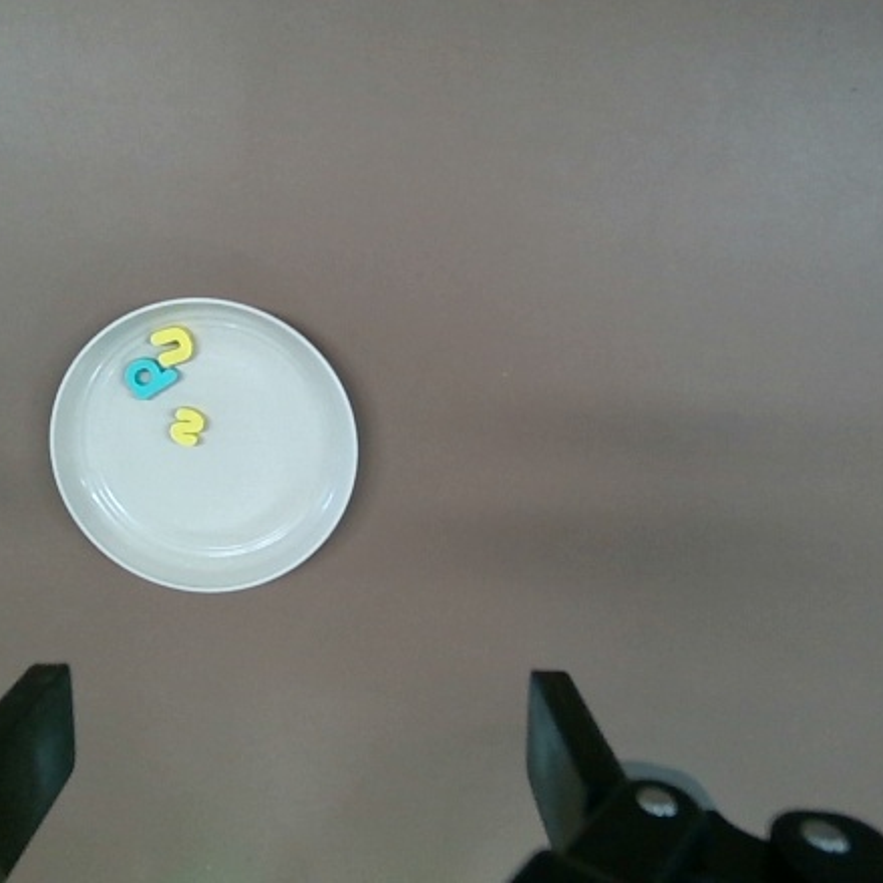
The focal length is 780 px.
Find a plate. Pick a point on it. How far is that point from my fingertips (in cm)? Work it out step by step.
Where the fingertips would meet: at (307, 686), depth ≈ 16.4 cm
Plate: at (222, 505), depth ≈ 53.3 cm
Forward = object depth − fingertip depth = 53.3 − 16.4 = 36.9 cm
Right of the fingertips ≈ -8.3 cm
Down from the fingertips ≈ 1.0 cm
Total distance = √(forward² + right² + down²) = √(36.9² + (-8.3)² + 1.0²) = 37.8 cm
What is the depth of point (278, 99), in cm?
47.8
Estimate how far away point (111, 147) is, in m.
0.48
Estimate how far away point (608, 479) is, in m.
0.54
